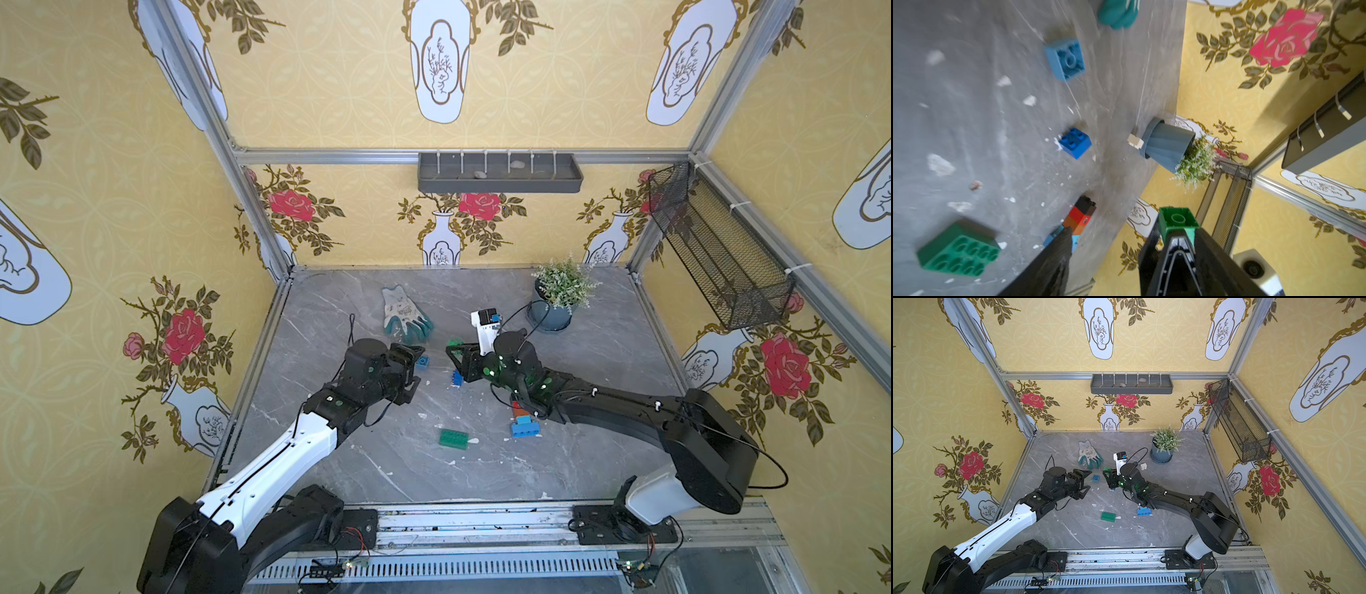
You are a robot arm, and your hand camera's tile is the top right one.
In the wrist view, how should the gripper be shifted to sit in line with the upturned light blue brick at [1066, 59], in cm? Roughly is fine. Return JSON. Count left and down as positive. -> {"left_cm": 7, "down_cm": -8}
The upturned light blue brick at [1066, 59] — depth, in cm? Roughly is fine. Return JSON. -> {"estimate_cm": 18}
